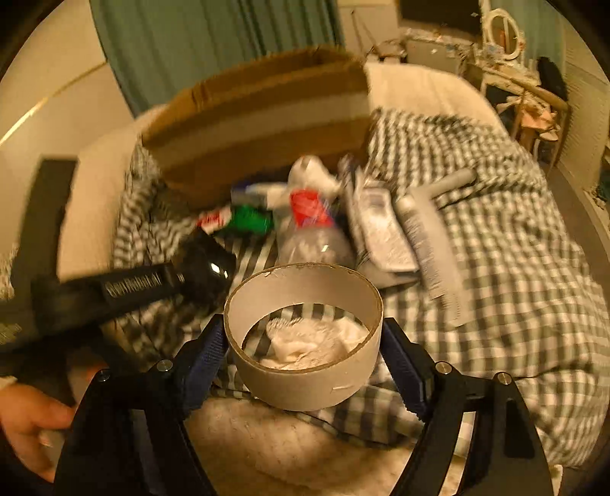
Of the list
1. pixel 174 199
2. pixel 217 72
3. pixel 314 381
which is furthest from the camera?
pixel 217 72

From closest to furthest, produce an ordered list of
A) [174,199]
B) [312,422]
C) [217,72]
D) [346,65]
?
[312,422], [346,65], [174,199], [217,72]

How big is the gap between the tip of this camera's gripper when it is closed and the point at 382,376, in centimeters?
7.9

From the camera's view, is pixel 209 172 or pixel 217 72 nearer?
pixel 209 172

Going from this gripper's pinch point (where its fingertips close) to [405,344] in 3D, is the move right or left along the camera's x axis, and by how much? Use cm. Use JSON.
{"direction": "right", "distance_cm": 4.1}

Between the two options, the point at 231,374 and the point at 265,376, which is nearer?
the point at 265,376

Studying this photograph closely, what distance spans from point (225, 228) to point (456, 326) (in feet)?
0.818

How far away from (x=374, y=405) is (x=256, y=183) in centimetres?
26.4

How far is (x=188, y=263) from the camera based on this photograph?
0.619 ft

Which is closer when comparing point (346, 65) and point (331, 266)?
point (331, 266)

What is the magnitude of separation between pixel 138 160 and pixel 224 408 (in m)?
0.487

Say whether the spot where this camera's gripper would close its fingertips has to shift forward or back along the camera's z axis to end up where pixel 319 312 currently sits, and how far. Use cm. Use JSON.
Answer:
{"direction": "forward", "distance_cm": 6.2}

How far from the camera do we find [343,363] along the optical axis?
0.083m

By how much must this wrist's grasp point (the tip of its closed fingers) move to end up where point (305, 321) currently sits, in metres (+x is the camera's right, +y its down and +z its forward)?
(-0.001, 0.006, 0.022)

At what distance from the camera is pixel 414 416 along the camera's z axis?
0.326 ft

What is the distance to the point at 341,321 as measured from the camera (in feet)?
0.591

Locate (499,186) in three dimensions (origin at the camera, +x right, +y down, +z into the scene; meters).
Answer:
(0.255, -0.092, 0.220)

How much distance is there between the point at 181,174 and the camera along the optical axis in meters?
0.253

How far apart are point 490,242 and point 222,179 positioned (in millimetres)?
316

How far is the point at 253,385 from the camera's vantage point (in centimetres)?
9.3

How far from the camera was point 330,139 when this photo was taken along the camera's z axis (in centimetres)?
25.5

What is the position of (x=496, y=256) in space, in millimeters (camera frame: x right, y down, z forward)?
(184, 1, 170)

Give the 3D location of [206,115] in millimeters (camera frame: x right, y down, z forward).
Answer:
(-104, -149, 202)

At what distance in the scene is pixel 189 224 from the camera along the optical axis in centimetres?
29.7

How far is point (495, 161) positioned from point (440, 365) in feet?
1.129

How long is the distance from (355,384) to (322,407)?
0.062 ft

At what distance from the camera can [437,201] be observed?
242mm
